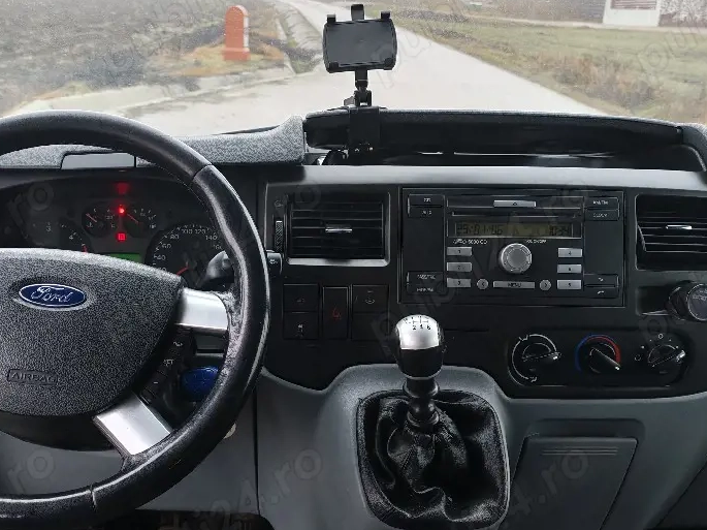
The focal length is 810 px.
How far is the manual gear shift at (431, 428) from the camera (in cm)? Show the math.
Edge pixels: (429, 316), (429, 529)
Physical size: about 19.6 cm
Size in the image = 529 - 316 = 213 px
Distance = focal length * physical size / size in the image = 810 * 19.6 / 213 = 74.5 cm
